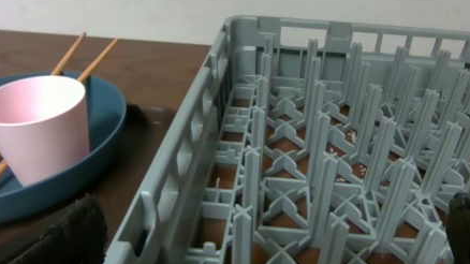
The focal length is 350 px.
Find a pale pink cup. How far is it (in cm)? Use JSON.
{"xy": [50, 121], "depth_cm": 26.1}
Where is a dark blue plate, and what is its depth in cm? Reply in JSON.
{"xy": [12, 202], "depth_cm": 25.0}
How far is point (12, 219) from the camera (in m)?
0.265
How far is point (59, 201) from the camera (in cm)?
28.5
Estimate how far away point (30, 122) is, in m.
0.252
